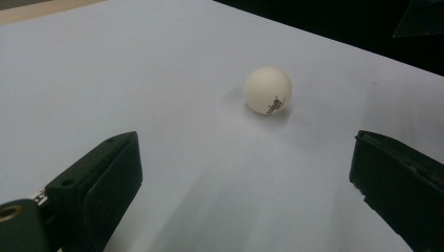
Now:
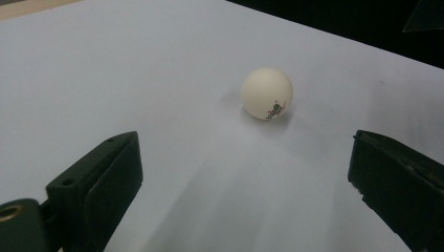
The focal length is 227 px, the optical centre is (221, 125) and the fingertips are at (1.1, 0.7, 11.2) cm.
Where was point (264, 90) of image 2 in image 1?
[266, 87]
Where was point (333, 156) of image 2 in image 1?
[330, 150]
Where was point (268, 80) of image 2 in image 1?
[269, 77]
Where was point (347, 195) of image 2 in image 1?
[346, 193]
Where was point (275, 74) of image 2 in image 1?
[276, 72]
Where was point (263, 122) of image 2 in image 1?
[264, 116]
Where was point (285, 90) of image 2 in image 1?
[284, 87]
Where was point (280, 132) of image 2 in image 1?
[279, 127]
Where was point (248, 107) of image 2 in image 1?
[250, 103]
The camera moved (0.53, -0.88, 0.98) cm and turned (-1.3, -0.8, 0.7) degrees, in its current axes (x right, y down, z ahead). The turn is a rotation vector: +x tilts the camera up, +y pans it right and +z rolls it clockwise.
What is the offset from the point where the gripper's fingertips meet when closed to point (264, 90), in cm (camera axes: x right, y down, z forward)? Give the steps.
In image 1: (266, 87)
Lens distortion: small
Corrected for the turn = (266, 87) rotated by (1.3, 0.8, -0.7) degrees = (269, 81)
Disparity in y = 81 − 90 = -9 px, too small to triangulate
Estimated depth ≈ 15.9 cm
Right of the camera = (x − centre x) × depth ÷ focal length = (264 − 221) × 15.9 ÷ 227 = 3.0 cm
Down from the camera = (y − centre y) × depth ÷ focal length = (90 − 125) × 15.9 ÷ 227 = -2.5 cm
From the fingertips = (right, down, depth) − fingertips = (3.0, -2.5, 15.9) − (1.1, 0.7, 11.2) = (1.9, -3.2, 4.7) cm
Would the fingertips close on that exact spot? no
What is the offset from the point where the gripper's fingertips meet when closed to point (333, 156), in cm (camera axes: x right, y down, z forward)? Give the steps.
In image 1: (330, 150)
Lens distortion: small, but the point shifts too little to triangulate reliably
Estimated depth ≈ 16.8 cm
Right of the camera = (x − centre x) × depth ÷ focal length = (333 − 221) × 16.8 ÷ 227 = 8.3 cm
Down from the camera = (y − centre y) × depth ÷ focal length = (156 − 125) × 16.8 ÷ 227 = 2.3 cm
From the fingertips = (right, down, depth) − fingertips = (8.3, 2.3, 16.8) − (1.1, 0.7, 11.2) = (7.2, 1.6, 5.6) cm
Would the fingertips close on that exact spot? no
